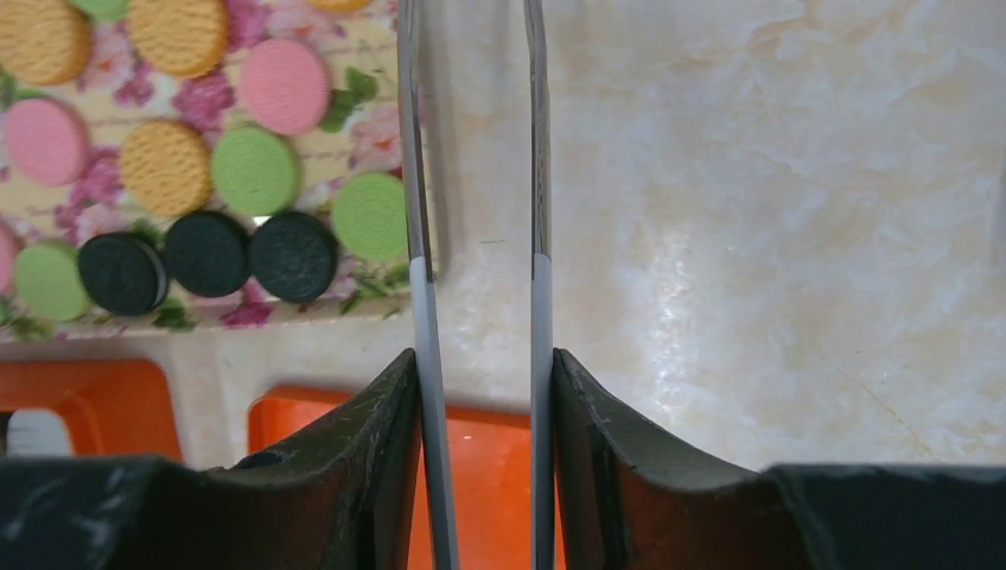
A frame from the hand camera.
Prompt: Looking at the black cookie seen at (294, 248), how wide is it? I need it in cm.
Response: 4.6 cm

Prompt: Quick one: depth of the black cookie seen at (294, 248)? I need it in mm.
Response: 258 mm

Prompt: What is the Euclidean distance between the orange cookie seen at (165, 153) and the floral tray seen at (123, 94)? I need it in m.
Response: 0.043 m

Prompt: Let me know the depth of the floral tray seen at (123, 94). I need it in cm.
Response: 26.2 cm

